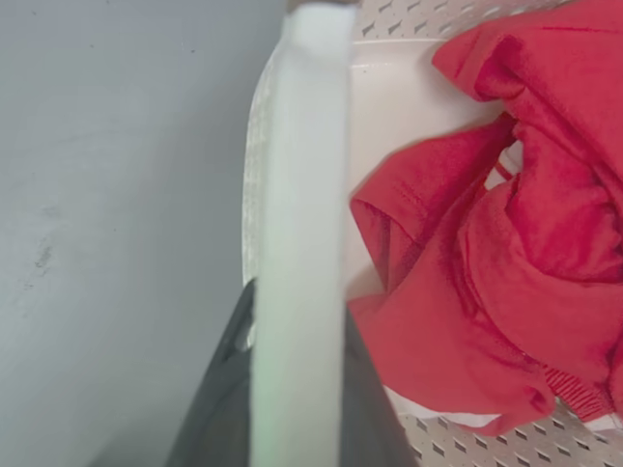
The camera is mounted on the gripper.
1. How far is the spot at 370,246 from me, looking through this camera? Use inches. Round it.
11 inches.
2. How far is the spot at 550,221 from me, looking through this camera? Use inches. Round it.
9 inches.
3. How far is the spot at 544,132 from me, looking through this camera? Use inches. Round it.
10 inches.
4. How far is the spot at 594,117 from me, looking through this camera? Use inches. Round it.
9 inches.
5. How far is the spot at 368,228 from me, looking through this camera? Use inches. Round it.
11 inches.
